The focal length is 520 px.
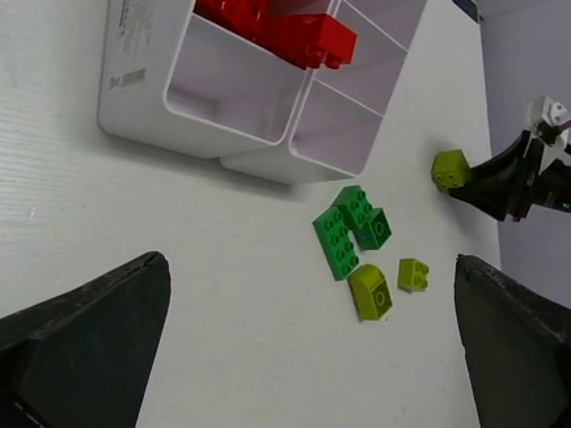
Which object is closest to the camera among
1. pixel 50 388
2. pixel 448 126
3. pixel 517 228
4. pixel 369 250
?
pixel 50 388

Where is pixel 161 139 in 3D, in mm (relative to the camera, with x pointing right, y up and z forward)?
(-79, 48, 337)

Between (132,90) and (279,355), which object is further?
(279,355)

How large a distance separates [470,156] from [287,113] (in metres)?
0.504

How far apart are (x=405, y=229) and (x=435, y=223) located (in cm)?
8.1

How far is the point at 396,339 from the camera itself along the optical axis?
1.829ft

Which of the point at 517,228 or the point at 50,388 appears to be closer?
the point at 50,388

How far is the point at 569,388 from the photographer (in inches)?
2.93

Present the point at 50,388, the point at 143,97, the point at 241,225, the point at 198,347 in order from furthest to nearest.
1. the point at 241,225
2. the point at 198,347
3. the point at 143,97
4. the point at 50,388

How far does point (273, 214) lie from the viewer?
43.6 centimetres

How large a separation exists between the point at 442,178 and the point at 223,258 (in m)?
0.373

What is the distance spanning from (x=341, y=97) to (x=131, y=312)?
0.903ft

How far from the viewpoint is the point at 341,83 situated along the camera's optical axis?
43.8 centimetres

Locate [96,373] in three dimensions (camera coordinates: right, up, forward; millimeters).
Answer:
(-38, -33, 108)

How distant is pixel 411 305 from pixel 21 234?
42.9 centimetres

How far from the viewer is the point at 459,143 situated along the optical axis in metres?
0.733

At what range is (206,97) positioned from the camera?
38.6 cm

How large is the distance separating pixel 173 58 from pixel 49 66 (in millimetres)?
88

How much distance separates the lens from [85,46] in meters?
0.327

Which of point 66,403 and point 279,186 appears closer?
point 66,403

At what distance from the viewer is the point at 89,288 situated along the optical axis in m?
0.116

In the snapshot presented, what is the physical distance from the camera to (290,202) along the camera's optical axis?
17.82 inches

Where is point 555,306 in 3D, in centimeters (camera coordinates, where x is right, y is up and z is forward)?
(5.3, -1.8, 9.7)
